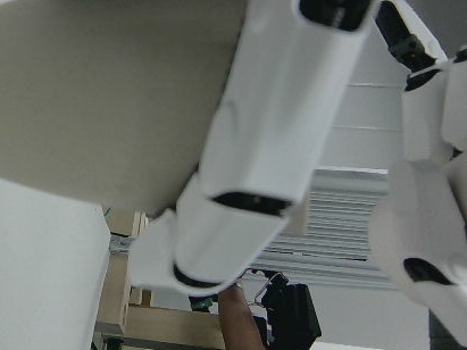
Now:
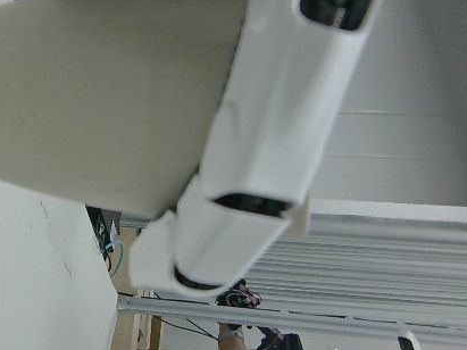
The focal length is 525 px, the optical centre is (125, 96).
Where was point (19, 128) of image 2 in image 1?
moved
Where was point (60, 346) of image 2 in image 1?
[46, 268]
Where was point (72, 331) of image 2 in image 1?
[60, 255]
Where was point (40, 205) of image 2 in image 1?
hidden
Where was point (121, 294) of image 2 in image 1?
[114, 235]
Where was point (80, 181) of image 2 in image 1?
moved
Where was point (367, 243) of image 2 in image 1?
[373, 201]
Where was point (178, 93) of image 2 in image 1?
moved
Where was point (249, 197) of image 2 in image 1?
on the gripper
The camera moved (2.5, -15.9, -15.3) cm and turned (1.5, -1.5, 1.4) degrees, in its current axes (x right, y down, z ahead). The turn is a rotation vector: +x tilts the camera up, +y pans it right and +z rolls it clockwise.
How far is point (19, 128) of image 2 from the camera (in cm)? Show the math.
Same point in image 1: it moved, so can't triangulate
Depth by eye ≈ 12.7 cm
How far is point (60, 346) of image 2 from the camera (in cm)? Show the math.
Same point in image 1: (46, 268)
Lens distortion: small
Without the rotation = (46, 268) rotated by (-1.5, 1.5, -1.4) degrees = (64, 284)
Disparity in y = 284 − 346 = -62 px
Pixels from centre = 284 − 96 = 188 px
Depth = (focal length × move down − pixels from centre × move ahead) ÷ disparity = (525 × (-15.9) − 188 × (-15.3)) ÷ (-62) = (-8347.5 − (-2876.4)) ÷ (-62) = -5471.1 ÷ (-62) = 88.2 cm
